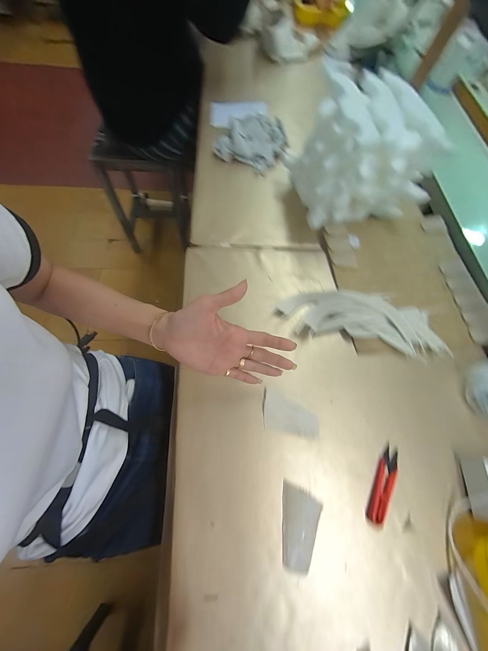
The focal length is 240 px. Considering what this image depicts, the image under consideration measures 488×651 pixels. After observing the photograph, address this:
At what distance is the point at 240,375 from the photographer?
0.323m

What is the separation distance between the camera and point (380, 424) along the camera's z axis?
0.367 meters

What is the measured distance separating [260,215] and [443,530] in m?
0.593

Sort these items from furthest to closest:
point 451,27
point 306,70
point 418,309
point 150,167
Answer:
point 150,167 > point 306,70 > point 451,27 > point 418,309

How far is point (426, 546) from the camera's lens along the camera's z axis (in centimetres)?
31.0

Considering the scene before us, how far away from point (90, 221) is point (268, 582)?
1623mm

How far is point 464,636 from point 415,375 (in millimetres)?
302

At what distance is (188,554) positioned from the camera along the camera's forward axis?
0.964ft

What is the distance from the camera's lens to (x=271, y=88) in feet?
2.440

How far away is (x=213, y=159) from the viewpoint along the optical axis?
1.935ft

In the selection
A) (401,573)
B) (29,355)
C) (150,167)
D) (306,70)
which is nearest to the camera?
(29,355)

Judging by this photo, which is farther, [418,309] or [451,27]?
[451,27]

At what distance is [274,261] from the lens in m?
0.474

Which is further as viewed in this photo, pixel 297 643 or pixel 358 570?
pixel 358 570

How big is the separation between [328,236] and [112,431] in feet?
1.665

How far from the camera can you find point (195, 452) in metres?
0.340

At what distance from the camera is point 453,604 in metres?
0.289

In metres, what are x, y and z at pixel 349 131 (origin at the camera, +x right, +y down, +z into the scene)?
(0.172, -0.316, 0.395)

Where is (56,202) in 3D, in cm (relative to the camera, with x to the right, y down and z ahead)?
(-101.3, -66.5, 130.6)

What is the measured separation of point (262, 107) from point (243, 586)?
3.051 ft

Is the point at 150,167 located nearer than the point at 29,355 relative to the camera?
No

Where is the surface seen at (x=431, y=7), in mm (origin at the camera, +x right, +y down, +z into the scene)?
(582, -986, 751)

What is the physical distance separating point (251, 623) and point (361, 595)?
0.135m
